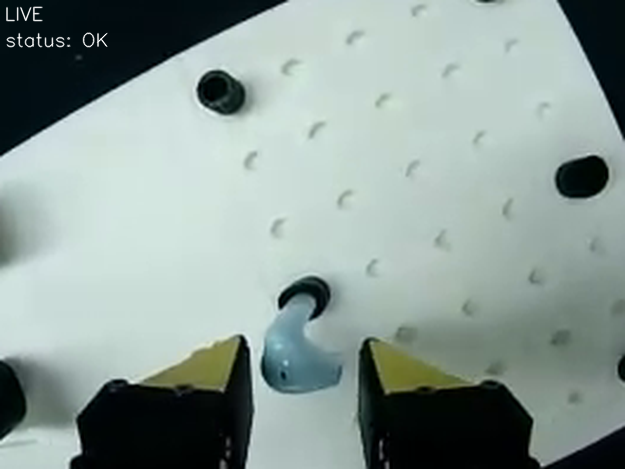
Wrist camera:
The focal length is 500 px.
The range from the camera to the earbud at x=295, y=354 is 106 mm.
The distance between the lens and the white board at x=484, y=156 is 127 mm.
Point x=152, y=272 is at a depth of 144 mm.
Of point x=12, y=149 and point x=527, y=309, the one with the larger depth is point x=12, y=149.
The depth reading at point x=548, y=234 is 125 mm.
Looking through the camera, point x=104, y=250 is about 147 mm away.
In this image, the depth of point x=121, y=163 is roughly 144 mm.
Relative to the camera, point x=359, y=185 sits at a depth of 133 mm.
